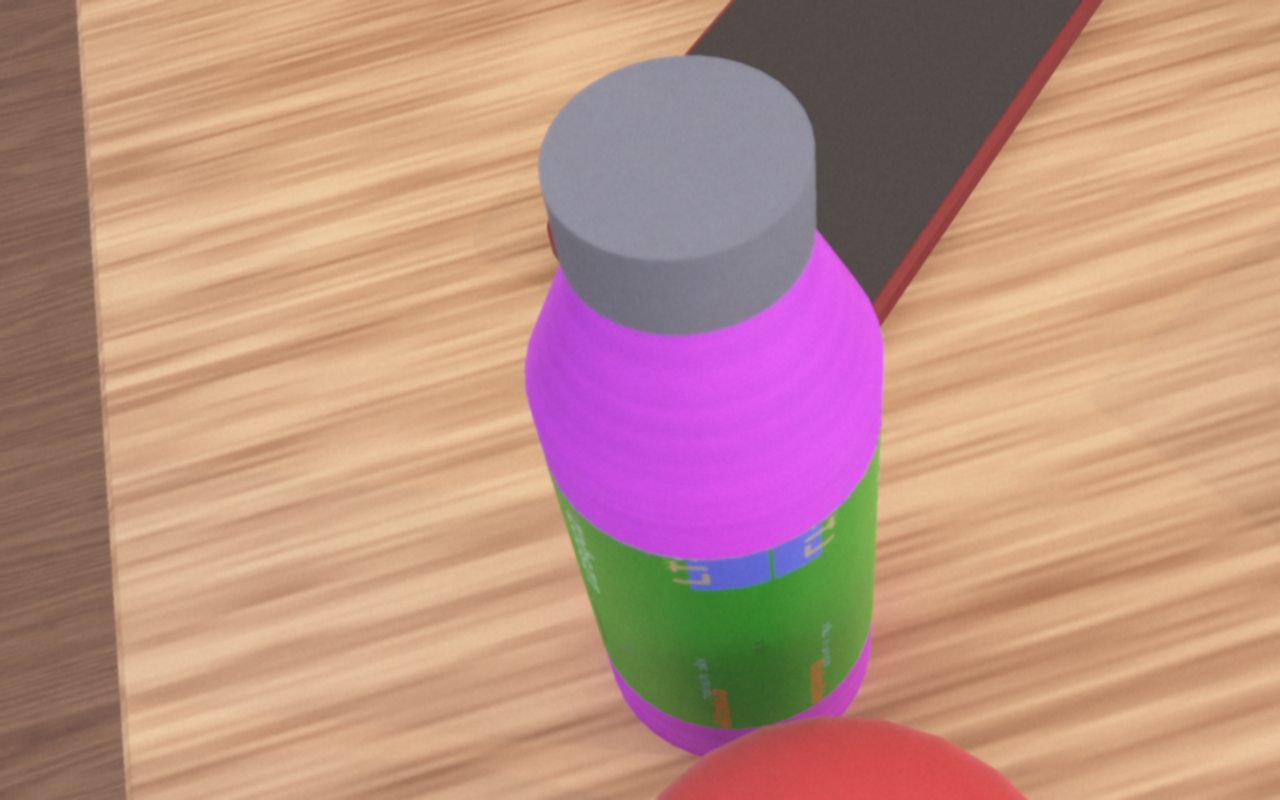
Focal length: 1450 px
Of the bottle located at column 708, row 400 and the point at column 941, row 82, the one with the larger depth is the point at column 941, row 82.
Out of the point at column 1048, row 15 and the point at column 937, row 795, closest to the camera is the point at column 937, row 795.
Of the point at column 1150, row 164 and the point at column 639, row 496, the one nearer the lens is the point at column 639, row 496.
The distance from the camera to the point at column 1108, row 4 comes out to 335 millimetres.
In camera coordinates, the point at column 982, row 752 has a depth of 241 millimetres.
